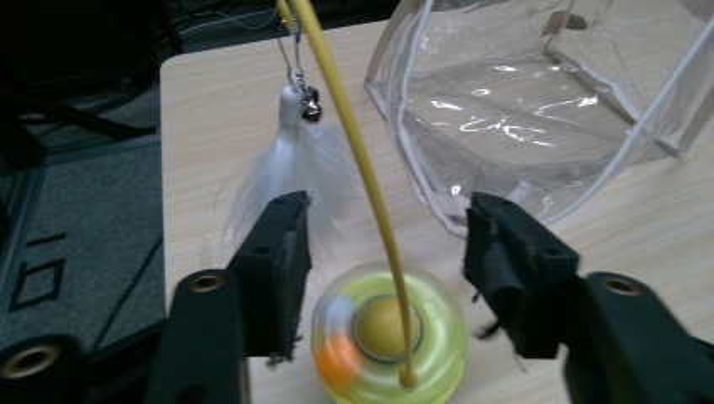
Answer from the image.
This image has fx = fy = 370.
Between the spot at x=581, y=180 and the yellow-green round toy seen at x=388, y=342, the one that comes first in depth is the yellow-green round toy seen at x=388, y=342.
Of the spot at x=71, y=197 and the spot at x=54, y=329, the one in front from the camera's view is the spot at x=54, y=329.
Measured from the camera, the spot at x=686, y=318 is 10 in away.
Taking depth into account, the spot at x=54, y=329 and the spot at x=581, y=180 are 45 in apart.
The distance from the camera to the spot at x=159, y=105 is 56 in.
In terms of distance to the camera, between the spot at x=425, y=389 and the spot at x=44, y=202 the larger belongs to the spot at x=44, y=202.
